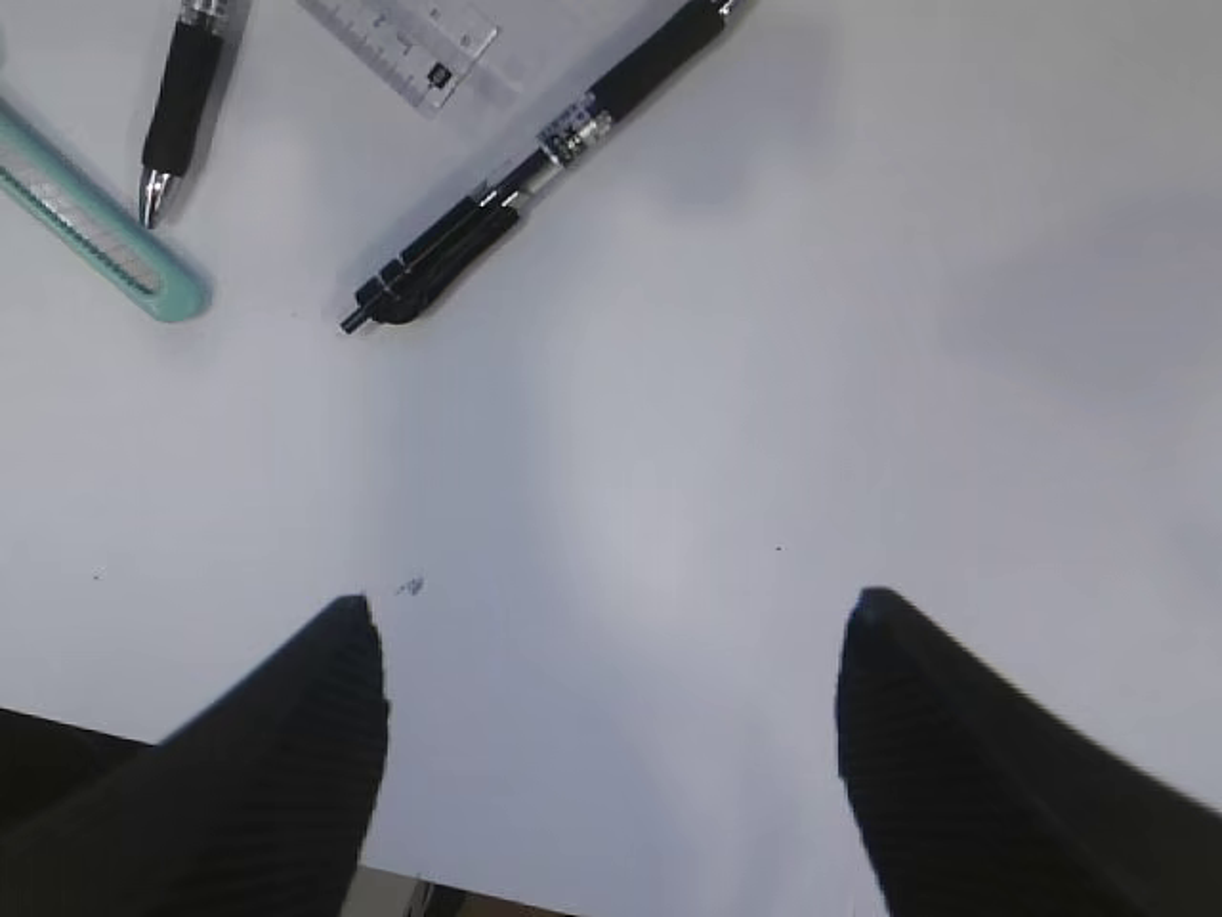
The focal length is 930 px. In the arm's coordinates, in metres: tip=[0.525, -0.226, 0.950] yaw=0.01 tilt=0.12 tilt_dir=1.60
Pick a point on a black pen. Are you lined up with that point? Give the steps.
Black pen: pixel (526, 170)
Going straight down, the gripper lands at: (597, 347)
Offset right in the picture: about -0.019 m
Offset up in the picture: about 0.049 m
Picture right, in the arm's axes = (cos(yaw), sin(yaw)) = (cos(0.01), sin(0.01)) = (1.000, 0.010)
Picture up, in the arm's axes = (-sin(yaw), cos(yaw)) = (-0.010, 1.000)
Move = offset right * picture right + offset up * picture up = -0.019 * (1.000, 0.010) + 0.049 * (-0.010, 1.000) = (-0.019, 0.049) m
New position = tip + move = (0.525, -0.226) + (-0.019, 0.049) = (0.506, -0.177) m
Distance to move = sqrt((-0.019)^2 + 0.049^2) = 0.053 m
Lined up (within 0.02 m)? 0.053 >= 0.02, so no
